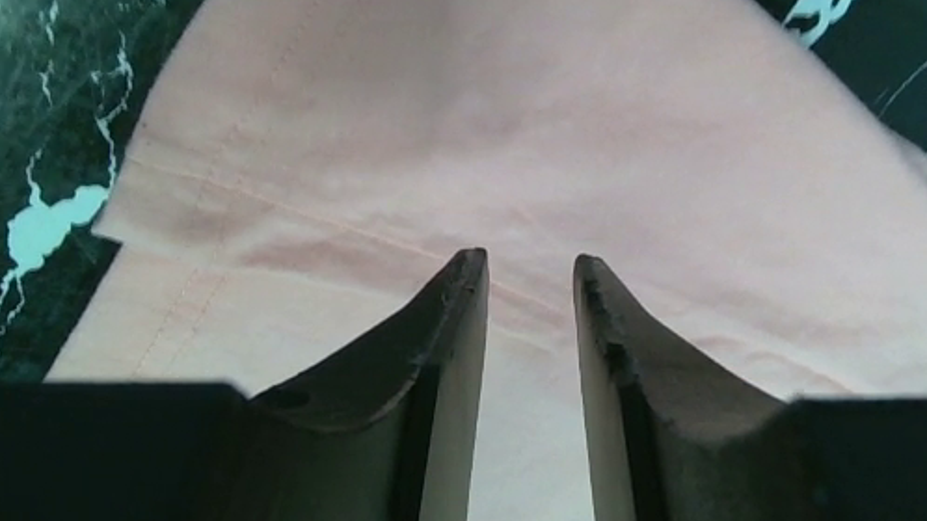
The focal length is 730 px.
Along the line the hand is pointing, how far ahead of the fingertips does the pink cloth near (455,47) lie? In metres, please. approx. 0.048 m
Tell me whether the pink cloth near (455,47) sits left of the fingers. yes
